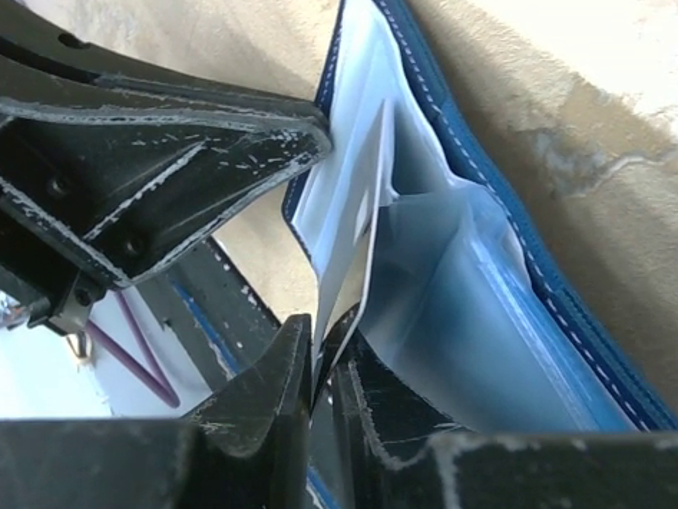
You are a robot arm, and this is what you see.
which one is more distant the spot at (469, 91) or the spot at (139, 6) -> the spot at (139, 6)
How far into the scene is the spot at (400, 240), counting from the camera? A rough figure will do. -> about 137 mm
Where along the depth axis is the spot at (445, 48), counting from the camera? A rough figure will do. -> about 133 mm
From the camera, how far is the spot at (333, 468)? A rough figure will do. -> about 252 mm
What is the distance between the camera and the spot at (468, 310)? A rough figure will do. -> about 129 mm
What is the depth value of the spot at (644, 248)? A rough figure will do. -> about 110 mm
